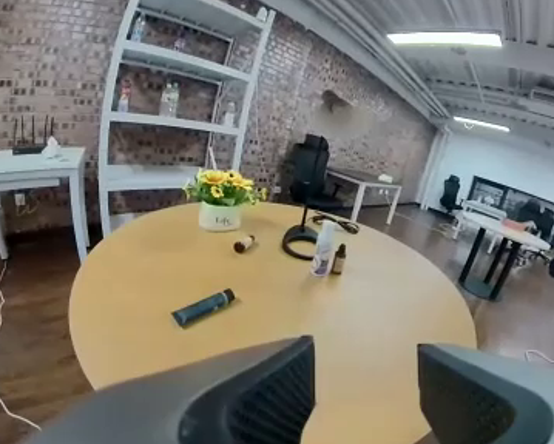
The estimated depth of the spot at [405, 407] from the camera is 9.5 in.
Between the spot at [542, 68] and the spot at [531, 153], the object deeper in the scene is the spot at [531, 153].
When the spot at [477, 361] and the spot at [277, 154] are compared by camera distance, the farther is the spot at [277, 154].
